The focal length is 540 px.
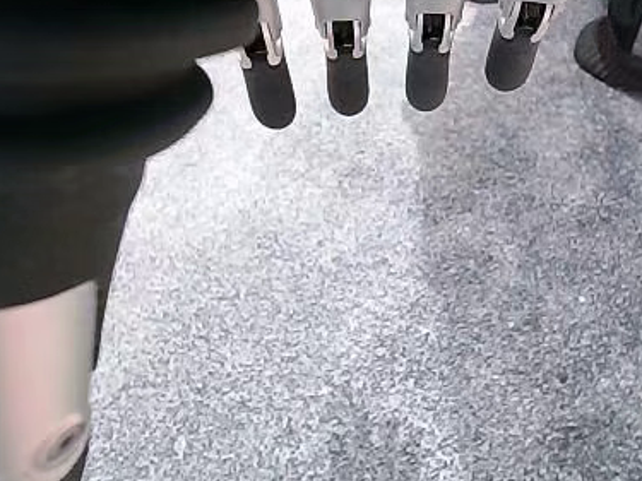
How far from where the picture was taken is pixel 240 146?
69.8 cm

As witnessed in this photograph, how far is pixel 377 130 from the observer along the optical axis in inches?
27.52

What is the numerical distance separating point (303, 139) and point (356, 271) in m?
0.201

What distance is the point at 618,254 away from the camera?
1.948 feet

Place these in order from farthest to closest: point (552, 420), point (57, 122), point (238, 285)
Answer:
point (238, 285)
point (552, 420)
point (57, 122)

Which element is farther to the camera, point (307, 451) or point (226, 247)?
point (226, 247)

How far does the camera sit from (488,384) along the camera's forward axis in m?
0.533

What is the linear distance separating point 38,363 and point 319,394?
0.495 metres

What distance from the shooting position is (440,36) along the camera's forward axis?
0.531 ft

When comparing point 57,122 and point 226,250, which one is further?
point 226,250

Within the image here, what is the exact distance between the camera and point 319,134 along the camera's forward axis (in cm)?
70.2

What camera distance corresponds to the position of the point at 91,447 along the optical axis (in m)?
0.531

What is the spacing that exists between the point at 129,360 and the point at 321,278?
20.8 centimetres

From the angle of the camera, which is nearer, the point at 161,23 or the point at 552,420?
the point at 161,23

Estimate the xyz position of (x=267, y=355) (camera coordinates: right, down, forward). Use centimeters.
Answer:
(-5.2, 11.8, 56.1)

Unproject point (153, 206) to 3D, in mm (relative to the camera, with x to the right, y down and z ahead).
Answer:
(-195, -39, 660)

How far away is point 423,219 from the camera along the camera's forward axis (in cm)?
63.0

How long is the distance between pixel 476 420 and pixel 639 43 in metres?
0.523

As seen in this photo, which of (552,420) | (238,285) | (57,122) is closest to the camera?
(57,122)

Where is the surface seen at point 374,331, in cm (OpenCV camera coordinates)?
(5.7, 9.8, 56.7)

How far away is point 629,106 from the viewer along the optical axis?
2.299 ft

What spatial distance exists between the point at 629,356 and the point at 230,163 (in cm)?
50.7

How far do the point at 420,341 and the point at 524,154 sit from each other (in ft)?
0.954
